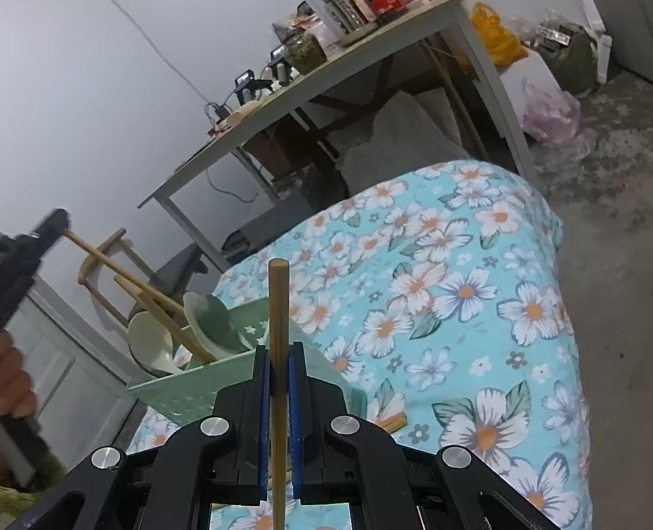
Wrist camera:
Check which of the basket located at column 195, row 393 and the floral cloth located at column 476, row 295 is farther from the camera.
the floral cloth
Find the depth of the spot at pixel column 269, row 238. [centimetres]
130.5 cm
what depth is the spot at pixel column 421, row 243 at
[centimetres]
42.5 cm
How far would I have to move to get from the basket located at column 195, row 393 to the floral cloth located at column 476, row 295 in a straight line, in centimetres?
26.7 cm
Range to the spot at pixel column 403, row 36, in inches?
24.2 in
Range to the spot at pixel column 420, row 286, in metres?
0.370 m
